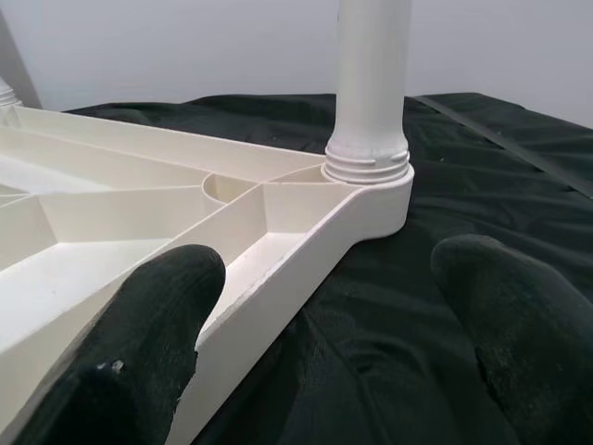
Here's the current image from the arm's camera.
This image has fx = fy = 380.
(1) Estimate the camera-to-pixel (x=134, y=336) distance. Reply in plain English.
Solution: Depth: 2.4 in.
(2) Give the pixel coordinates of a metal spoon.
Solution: The camera can't see the metal spoon from here.
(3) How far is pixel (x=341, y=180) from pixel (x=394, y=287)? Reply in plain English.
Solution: That's roughly 2.6 in.
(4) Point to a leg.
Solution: (x=372, y=83)
